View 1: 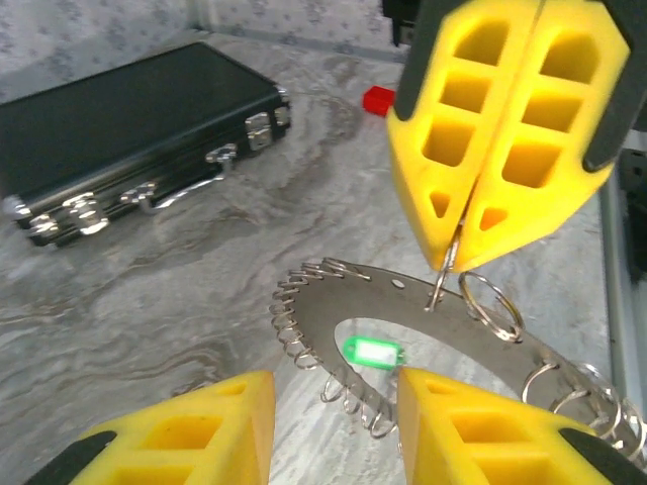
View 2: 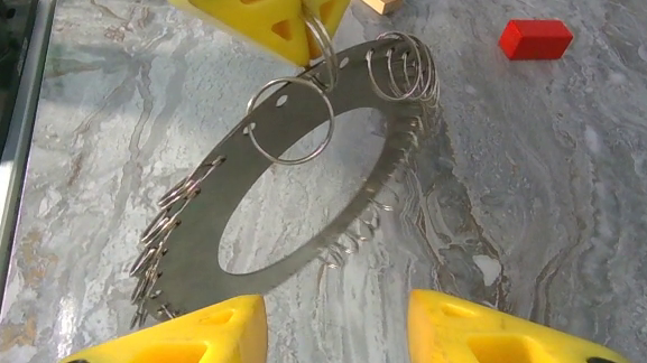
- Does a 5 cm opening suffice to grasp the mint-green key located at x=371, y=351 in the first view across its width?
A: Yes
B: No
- A
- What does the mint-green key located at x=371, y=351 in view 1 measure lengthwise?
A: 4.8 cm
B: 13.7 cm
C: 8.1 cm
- A
